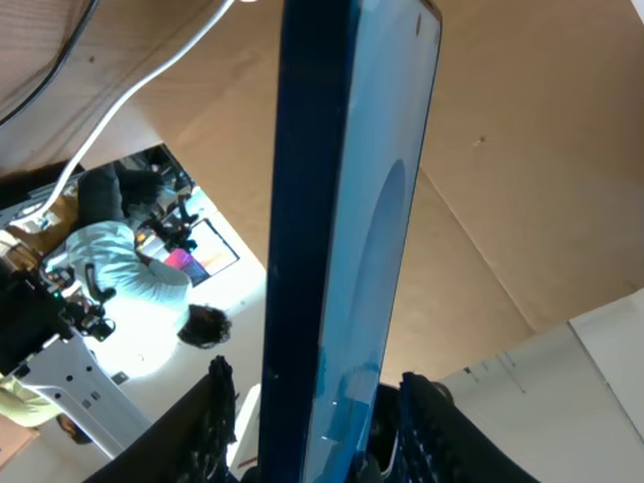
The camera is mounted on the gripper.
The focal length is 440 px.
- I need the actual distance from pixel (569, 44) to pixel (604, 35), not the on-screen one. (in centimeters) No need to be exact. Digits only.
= 5
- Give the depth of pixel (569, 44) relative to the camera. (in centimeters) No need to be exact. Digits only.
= 73
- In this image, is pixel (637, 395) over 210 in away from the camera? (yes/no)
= No
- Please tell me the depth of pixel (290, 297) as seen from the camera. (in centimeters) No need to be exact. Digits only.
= 7
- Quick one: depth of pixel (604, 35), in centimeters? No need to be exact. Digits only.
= 72
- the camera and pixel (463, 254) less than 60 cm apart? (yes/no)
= No
